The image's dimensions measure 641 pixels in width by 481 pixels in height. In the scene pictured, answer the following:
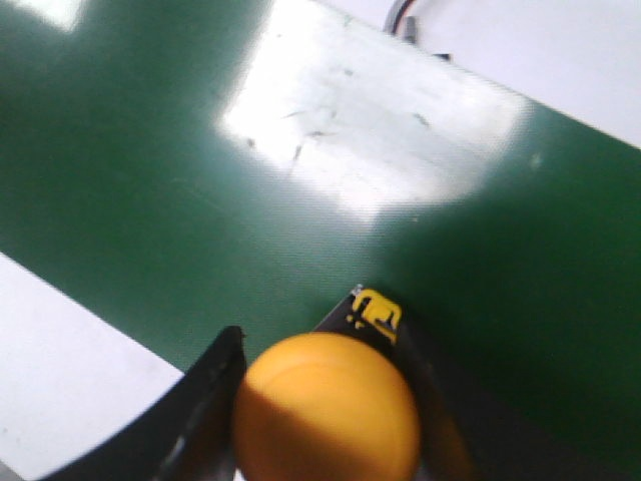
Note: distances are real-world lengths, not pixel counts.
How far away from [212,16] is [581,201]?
0.484 ft

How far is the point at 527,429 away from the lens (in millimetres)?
72

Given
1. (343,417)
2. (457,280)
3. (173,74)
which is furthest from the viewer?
(173,74)

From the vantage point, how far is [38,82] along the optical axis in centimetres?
20.7

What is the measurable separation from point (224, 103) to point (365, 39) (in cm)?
5.7

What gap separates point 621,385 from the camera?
0.16 m

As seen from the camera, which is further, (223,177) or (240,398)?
(223,177)

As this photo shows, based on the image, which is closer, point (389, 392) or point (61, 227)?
point (389, 392)

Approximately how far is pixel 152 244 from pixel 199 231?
21 mm

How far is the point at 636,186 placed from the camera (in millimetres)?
159

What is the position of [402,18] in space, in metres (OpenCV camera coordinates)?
(0.041, -0.103, 0.242)

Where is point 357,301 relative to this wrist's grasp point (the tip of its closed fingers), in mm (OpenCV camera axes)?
(7, -14, 8)

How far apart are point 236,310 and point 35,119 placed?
0.12 meters

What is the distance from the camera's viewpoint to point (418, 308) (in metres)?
0.17

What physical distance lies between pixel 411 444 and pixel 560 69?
204 mm

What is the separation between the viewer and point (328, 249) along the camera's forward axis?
18.1 centimetres

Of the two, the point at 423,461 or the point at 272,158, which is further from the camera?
the point at 272,158

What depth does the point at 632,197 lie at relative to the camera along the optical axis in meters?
0.16

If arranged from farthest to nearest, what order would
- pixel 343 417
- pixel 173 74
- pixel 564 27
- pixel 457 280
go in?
pixel 564 27 > pixel 173 74 > pixel 457 280 > pixel 343 417

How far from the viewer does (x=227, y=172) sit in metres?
0.19

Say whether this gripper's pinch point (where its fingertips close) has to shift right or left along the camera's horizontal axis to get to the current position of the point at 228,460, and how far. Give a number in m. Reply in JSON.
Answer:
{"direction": "left", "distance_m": 0.019}

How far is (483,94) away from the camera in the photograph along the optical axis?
0.553ft

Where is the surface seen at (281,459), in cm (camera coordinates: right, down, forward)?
(-0.6, 4.0, 8.7)

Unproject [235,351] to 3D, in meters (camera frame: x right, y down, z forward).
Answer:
(-0.016, 0.025, 0.099)

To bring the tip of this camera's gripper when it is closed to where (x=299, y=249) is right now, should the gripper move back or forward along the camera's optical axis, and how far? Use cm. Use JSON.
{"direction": "forward", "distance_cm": 6.7}

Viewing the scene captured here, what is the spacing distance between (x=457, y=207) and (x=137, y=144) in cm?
12.5

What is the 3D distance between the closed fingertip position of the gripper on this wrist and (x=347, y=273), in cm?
6.6
